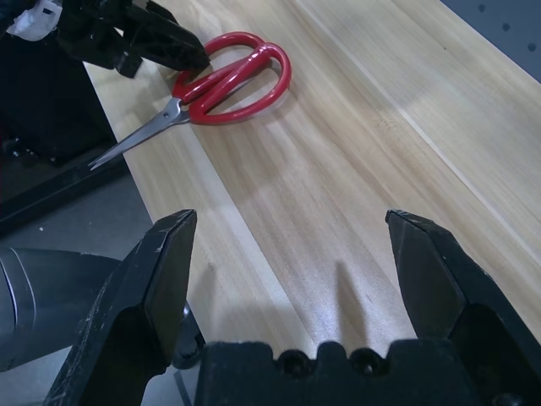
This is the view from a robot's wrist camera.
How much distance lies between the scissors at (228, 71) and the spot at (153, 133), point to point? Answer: Roughly 7.3 centimetres
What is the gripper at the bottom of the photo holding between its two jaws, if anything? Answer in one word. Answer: Nothing
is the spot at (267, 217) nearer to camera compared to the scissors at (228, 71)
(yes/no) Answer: Yes
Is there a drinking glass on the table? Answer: No, there isn't one.
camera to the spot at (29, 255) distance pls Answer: Roughly 28.5 centimetres
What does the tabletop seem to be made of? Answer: It seems to be made of light-colored wood or a wood-look laminate.
